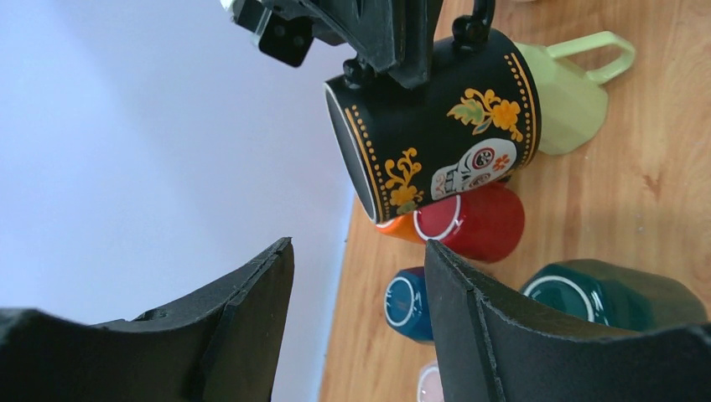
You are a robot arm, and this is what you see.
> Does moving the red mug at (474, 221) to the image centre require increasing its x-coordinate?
no
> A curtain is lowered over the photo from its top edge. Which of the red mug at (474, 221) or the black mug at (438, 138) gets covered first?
the black mug
